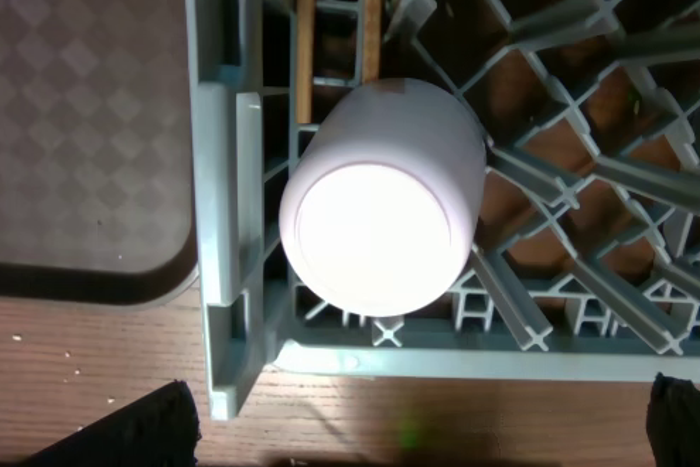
Which side of the wooden chopsticks near [304, 57] is its near side to the gripper, left or right, as the camera sees it?

right

Which of the pale inverted cup near [376, 198] or the wooden chopsticks near [304, 57] could the wrist camera touch with a shorter straight move?

the pale inverted cup

Could a small leftward step, from the camera's view, help line the gripper up with the wooden chopsticks near [304, 57]?

yes

